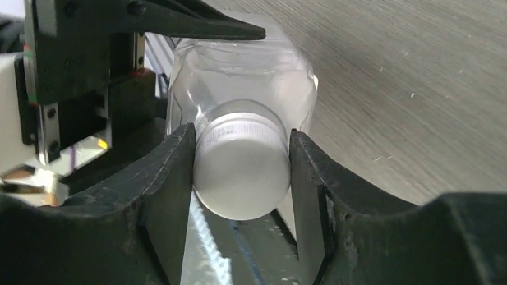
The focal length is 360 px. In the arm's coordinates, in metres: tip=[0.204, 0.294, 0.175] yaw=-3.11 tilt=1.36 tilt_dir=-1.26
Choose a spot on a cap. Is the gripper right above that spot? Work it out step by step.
Cap: at (241, 158)
Where the gripper would land: (431, 168)
Gap right in the picture ≈ 0.009 m (measured parallel to the ground, though from here the point appears left of the landing spot)
Gap up in the picture ≈ -0.011 m (measured parallel to the ground, though from here the point appears above the landing spot)
Picture right, in the arm's axes = (cos(yaw), sin(yaw)) = (cos(-3.11), sin(-3.11)) = (-1.000, -0.032)
Picture up, in the arm's axes = (-sin(yaw), cos(yaw)) = (0.032, -1.000)
Move = gap right × picture right + gap up × picture up = 0.009 × (-1.000, -0.032) + (-0.011) × (0.032, -1.000) = (-0.009, 0.011) m
Goal = tip + move = (0.204, 0.294) + (-0.009, 0.011) = (0.195, 0.305) m
Length of the move = √((-0.009)² + 0.011²) = 0.014 m
Lined up (within 0.02 m)? 0.014 < 0.02, so yes
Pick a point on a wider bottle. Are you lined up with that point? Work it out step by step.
Wider bottle: at (243, 83)
Where the gripper would land: (431, 168)
Gap right in the picture ≈ -0.014 m
Gap up in the picture ≈ 0.031 m
Picture right, in the arm's axes = (cos(yaw), sin(yaw)) = (cos(-3.11), sin(-3.11)) = (-1.000, -0.032)
Picture up, in the arm's axes = (-sin(yaw), cos(yaw)) = (0.032, -1.000)
Move = gap right × picture right + gap up × picture up = -0.014 × (-1.000, -0.032) + 0.031 × (0.032, -1.000) = (0.015, -0.031) m
Goal = tip + move = (0.204, 0.294) + (0.015, -0.031) = (0.219, 0.263) m
Length of the move = √(0.015² + (-0.031)²) = 0.034 m
Lined up (within 0.02 m)? 0.034 ≥ 0.02, so no
